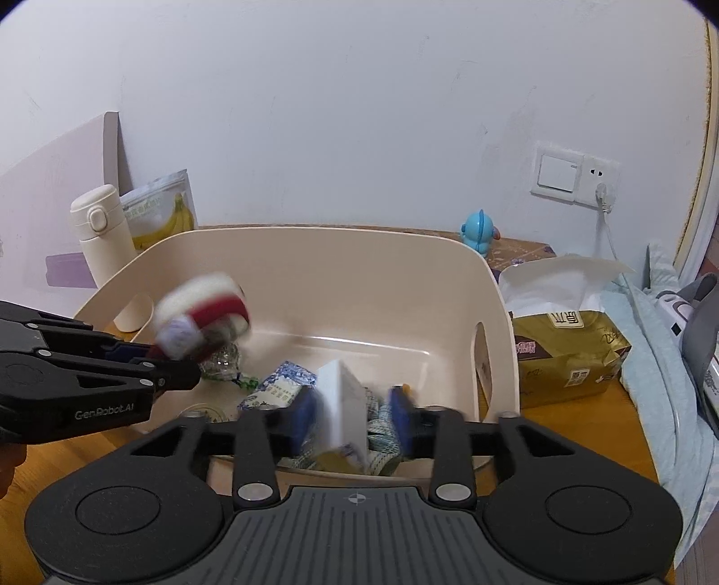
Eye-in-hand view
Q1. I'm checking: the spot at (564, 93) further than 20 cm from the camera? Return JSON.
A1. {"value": true}

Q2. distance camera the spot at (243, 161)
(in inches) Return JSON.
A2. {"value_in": 20.4}

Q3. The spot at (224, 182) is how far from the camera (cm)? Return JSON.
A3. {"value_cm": 54.6}

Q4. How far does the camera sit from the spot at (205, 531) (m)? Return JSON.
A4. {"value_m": 0.043}

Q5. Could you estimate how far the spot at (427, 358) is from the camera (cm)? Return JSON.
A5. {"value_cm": 30.3}

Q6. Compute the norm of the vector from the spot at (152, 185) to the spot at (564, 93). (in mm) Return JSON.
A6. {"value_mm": 617}

